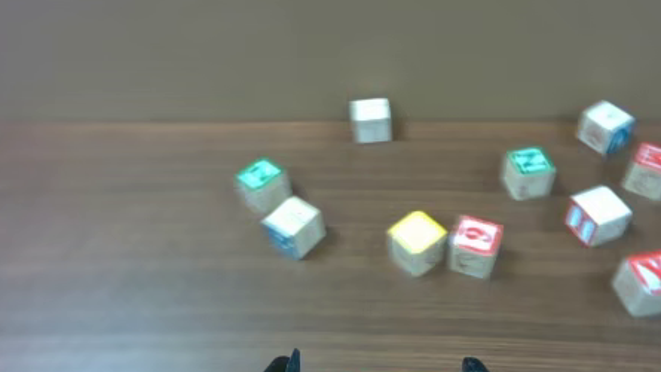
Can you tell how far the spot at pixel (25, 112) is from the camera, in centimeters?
approximately 56.0cm
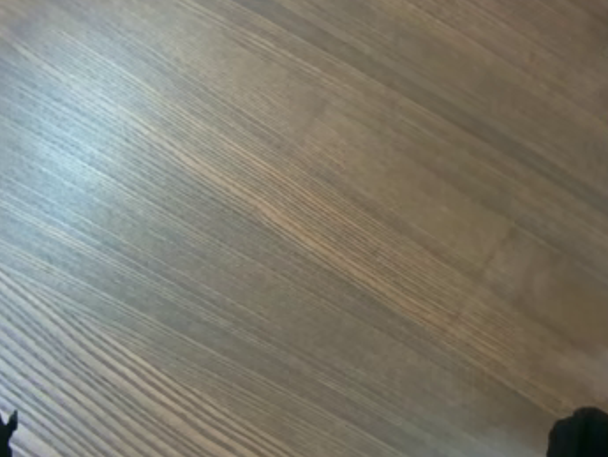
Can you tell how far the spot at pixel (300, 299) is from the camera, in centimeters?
approximately 39.8cm
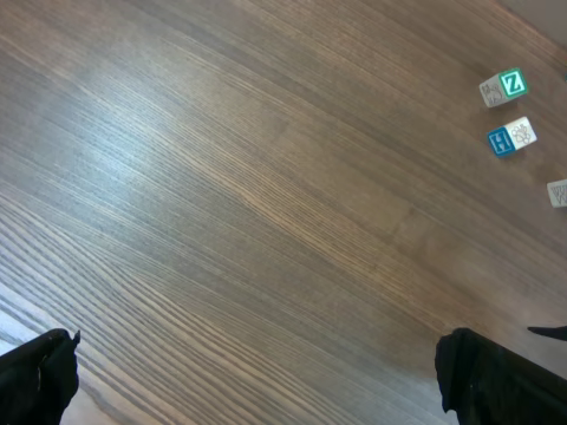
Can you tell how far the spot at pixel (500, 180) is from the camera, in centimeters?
approximately 46.2cm
